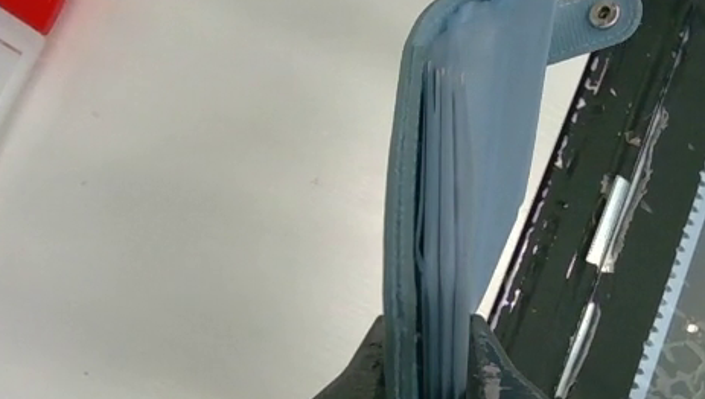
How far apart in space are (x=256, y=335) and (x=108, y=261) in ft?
0.322

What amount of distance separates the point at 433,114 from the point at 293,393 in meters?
0.343

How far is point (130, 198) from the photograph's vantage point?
42.4cm

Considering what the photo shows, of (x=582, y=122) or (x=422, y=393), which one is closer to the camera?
(x=422, y=393)

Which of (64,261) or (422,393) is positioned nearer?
(422,393)

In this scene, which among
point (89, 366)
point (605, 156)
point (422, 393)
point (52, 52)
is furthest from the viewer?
point (605, 156)

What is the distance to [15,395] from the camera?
1.306 ft

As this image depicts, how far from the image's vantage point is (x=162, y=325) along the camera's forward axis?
414 millimetres

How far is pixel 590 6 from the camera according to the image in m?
0.209

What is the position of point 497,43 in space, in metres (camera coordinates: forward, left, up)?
(0.131, -0.029, 0.031)

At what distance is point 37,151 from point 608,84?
0.386 meters

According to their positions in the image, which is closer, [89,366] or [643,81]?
[89,366]

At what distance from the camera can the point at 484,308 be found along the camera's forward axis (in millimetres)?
440

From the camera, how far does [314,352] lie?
16.60 inches

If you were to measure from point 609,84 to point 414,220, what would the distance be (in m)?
0.429

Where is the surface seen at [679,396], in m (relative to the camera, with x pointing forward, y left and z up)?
(0.443, -0.238, -0.143)

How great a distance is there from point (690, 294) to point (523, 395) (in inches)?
16.96

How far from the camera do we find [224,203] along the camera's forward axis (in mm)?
431

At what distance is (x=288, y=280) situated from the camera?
0.427 meters

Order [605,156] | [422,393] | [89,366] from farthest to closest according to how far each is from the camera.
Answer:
[605,156] → [89,366] → [422,393]

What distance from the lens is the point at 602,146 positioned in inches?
18.51

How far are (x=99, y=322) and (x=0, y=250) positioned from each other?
69 millimetres

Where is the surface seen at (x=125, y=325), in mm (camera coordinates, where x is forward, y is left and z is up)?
(411, 134, -76)
